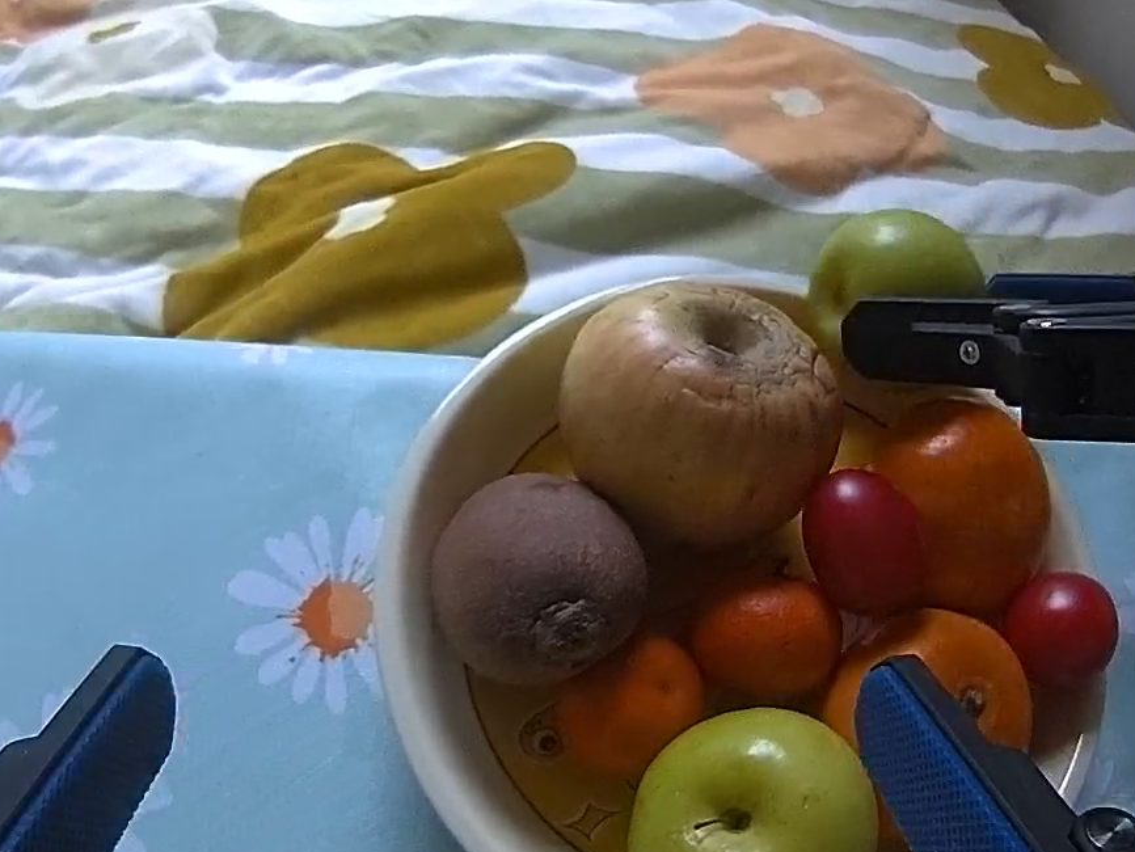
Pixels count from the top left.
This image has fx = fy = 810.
<question>Using screen coordinates where y increases downward, is the dy needed to move a cursor from the kiwi to the green apple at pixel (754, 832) positive or negative?</question>
<answer>positive</answer>
<question>Measured horizontally, which is nearer the right border of the photo: the kiwi or the green apple?</question>
<answer>the green apple</answer>
<question>If the green apple gets towed away from the middle of the image, which side goes last, left or right?</question>
<answer>left</answer>
<question>Scanning the photo from top to bottom, which of the green apple or the kiwi would you reach first?</question>
<answer>the kiwi</answer>
